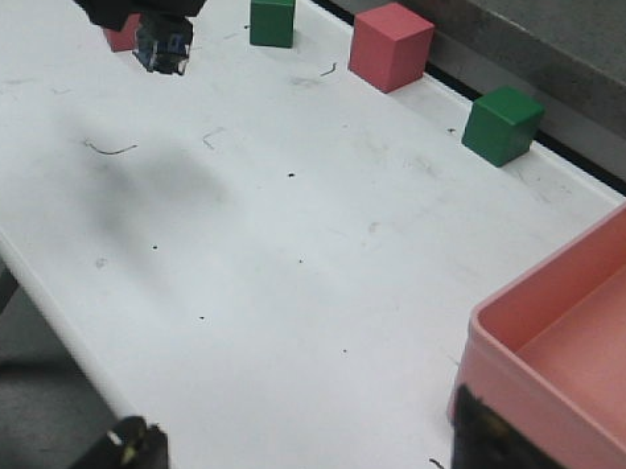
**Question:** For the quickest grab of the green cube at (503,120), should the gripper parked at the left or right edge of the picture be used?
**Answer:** right

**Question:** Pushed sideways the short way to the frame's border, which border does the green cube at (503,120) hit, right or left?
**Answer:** right

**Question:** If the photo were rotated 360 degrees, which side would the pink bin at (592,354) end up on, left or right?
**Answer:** right

